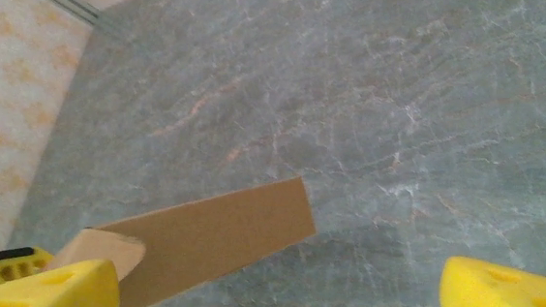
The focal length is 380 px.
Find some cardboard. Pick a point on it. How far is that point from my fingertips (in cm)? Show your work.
Where the fingertips would meet: pixel (278, 275), depth ≈ 9.3 cm
Cardboard: pixel (186, 245), depth ≈ 19.4 cm
Forward = object depth − fingertip depth = 19.4 − 9.3 = 10.1 cm
Right of the fingertips ≈ -4.7 cm
Down from the fingertips ≈ 2.2 cm
Distance = √(forward² + right² + down²) = √(10.1² + (-4.7)² + 2.2²) = 11.4 cm
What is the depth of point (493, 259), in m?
0.26
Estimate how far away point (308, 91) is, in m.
0.41
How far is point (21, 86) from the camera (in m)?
0.77
